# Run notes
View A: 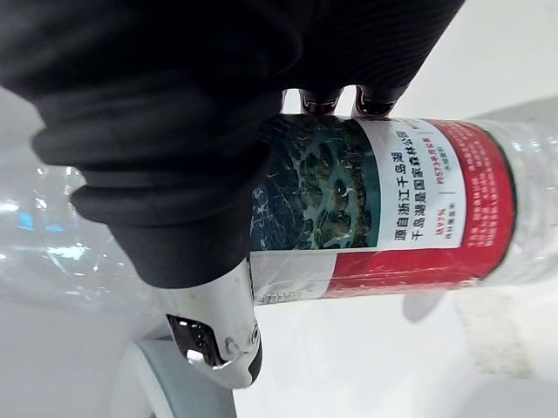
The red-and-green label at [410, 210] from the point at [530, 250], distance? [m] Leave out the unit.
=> 0.064
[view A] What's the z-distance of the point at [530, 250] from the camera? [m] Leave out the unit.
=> 0.104
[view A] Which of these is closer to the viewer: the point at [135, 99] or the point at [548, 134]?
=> point at [135, 99]
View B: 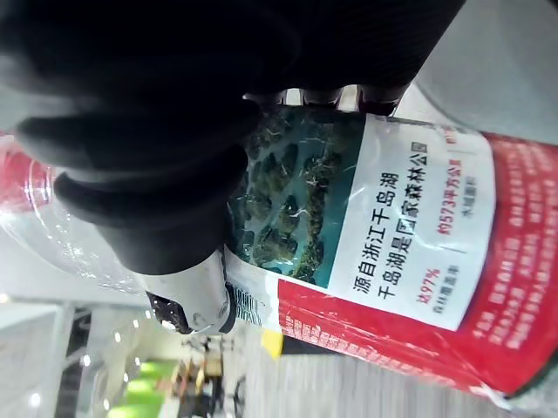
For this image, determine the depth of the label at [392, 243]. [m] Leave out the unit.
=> 0.073
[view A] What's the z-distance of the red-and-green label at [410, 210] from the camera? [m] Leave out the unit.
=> 0.084
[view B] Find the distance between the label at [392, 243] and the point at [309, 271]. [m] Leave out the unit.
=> 0.025
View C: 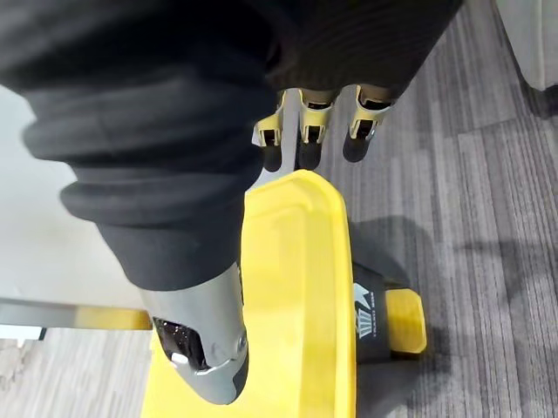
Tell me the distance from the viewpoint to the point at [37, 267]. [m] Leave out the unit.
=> 0.367
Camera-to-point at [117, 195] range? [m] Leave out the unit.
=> 0.051
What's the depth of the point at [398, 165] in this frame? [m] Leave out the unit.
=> 0.696
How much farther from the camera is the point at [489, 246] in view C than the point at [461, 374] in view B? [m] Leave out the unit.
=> 0.439
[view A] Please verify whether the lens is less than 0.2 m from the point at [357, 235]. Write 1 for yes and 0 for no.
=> 1
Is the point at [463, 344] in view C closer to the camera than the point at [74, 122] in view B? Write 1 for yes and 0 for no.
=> 0
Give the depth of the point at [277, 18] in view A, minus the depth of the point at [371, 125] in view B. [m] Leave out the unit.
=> -0.034
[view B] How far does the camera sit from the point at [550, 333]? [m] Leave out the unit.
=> 0.068
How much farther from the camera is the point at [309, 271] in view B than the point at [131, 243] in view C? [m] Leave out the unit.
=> 0.021
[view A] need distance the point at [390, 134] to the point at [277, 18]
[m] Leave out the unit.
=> 0.056
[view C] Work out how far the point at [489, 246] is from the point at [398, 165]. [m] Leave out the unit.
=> 0.281
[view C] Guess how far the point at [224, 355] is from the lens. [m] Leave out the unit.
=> 0.075
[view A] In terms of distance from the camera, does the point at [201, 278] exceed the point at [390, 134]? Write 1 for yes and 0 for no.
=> 0
